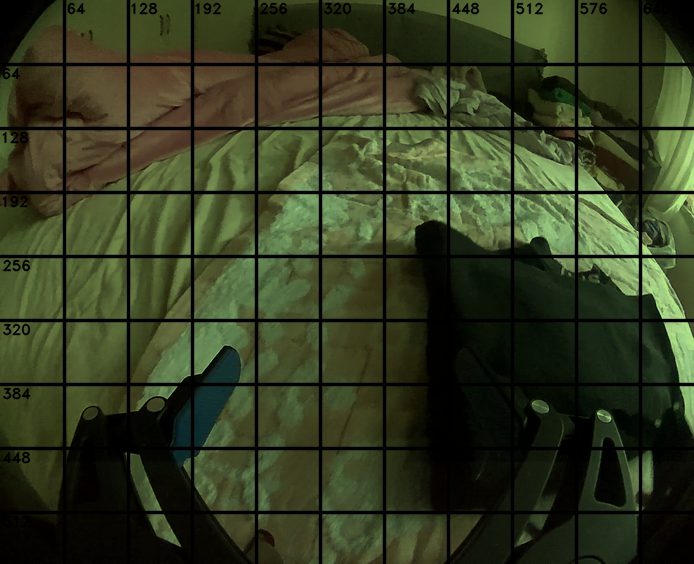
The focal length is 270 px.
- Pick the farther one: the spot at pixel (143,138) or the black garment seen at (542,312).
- Between the spot at pixel (143,138) and the black garment seen at (542,312), the greater distance from the camera belongs to the spot at pixel (143,138).
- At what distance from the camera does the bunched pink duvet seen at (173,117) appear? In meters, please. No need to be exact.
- The depth of the bunched pink duvet seen at (173,117) is 0.42 meters.
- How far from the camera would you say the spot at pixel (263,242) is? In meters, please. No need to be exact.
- Measured from the camera, the spot at pixel (263,242) is 0.23 meters away.
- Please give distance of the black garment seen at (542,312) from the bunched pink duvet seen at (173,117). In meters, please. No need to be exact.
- The distance of the black garment seen at (542,312) from the bunched pink duvet seen at (173,117) is about 0.71 meters.
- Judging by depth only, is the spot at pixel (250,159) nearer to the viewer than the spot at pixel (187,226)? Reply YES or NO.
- NO
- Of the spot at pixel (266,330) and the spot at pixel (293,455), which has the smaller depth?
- Looking at the spot at pixel (266,330) and the spot at pixel (293,455), what sits nearer the lens is the spot at pixel (293,455).
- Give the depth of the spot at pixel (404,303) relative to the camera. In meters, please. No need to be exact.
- In this image, the depth of the spot at pixel (404,303) is roughly 0.21 meters.
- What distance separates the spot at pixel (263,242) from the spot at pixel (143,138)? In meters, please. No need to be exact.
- The 3D distance between the spot at pixel (263,242) and the spot at pixel (143,138) comes to 0.47 meters.
